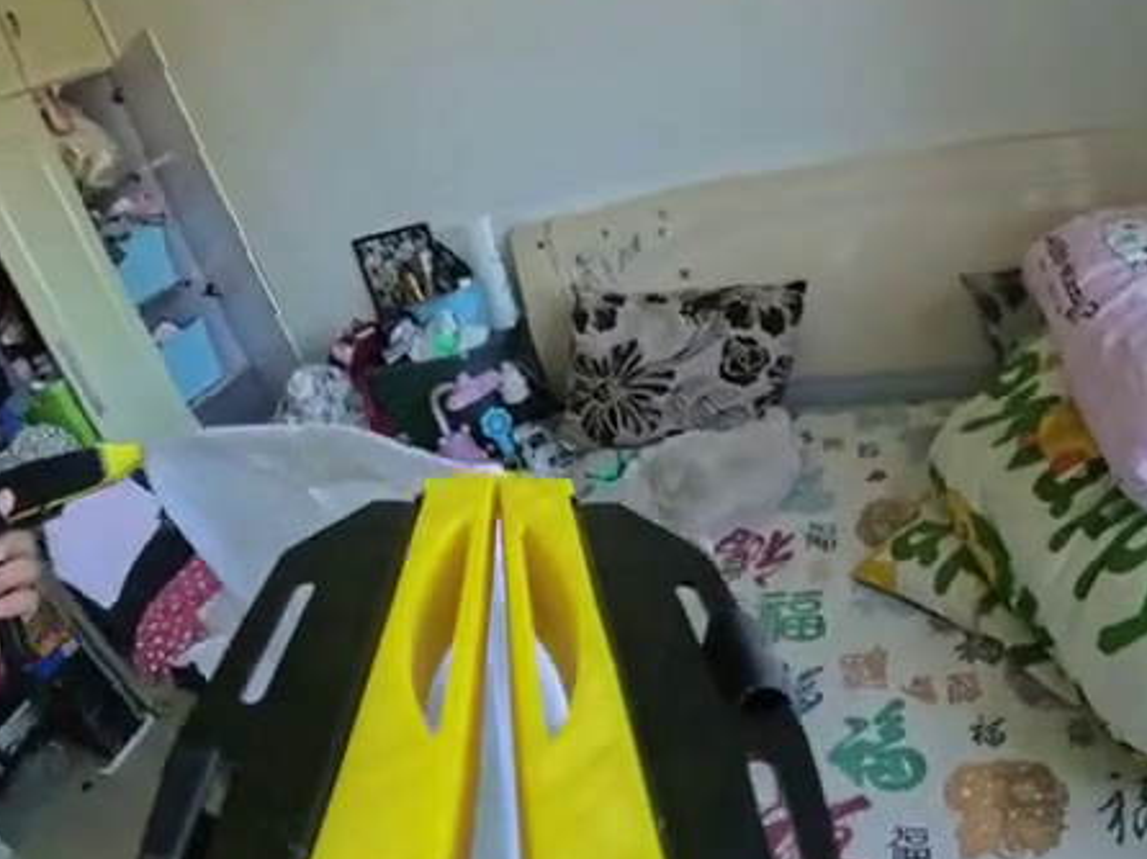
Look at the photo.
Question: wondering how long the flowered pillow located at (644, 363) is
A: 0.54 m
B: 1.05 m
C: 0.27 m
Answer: A

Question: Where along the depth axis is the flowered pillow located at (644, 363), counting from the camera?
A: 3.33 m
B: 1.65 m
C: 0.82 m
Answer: B

